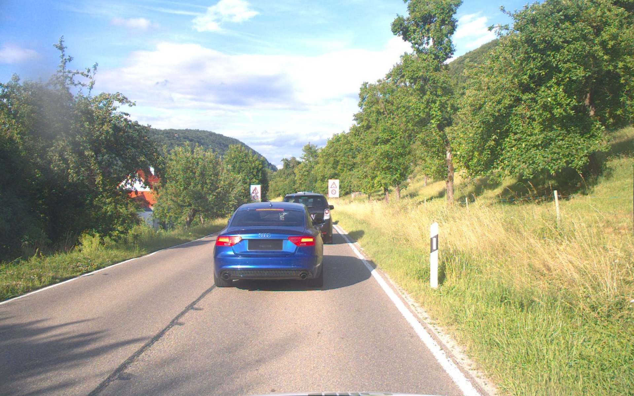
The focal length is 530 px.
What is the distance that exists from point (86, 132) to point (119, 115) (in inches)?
92.0

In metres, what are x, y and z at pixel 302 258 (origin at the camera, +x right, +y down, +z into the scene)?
(-0.30, 0.91, 8.03)

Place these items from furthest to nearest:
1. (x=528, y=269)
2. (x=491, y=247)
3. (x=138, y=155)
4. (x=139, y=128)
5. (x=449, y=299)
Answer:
(x=138, y=155) → (x=139, y=128) → (x=491, y=247) → (x=528, y=269) → (x=449, y=299)

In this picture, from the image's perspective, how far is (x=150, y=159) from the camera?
73.7 feet

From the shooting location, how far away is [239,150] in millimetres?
71235

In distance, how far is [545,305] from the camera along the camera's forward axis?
254 inches

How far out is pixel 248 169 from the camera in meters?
70.2

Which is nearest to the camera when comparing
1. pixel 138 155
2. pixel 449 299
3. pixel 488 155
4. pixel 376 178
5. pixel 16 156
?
pixel 449 299

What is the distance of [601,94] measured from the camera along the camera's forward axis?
1883cm

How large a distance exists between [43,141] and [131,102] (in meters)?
3.26

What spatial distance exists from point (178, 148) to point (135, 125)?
21086 mm

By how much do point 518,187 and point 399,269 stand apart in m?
15.7

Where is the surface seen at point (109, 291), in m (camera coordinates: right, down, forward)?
(-3.53, 1.53, 8.85)

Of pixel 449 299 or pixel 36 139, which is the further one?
pixel 36 139

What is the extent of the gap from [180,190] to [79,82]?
2274cm

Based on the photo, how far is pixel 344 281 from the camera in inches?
383

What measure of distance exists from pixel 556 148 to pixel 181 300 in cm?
1317

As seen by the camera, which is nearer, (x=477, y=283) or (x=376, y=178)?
(x=477, y=283)

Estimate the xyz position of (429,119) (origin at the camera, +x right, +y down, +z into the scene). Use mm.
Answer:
(4643, -3115, 23178)

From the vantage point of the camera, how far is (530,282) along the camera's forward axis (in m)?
7.54

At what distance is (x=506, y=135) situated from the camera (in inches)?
841

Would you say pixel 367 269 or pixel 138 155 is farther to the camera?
pixel 138 155

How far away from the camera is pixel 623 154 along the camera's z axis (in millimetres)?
21176
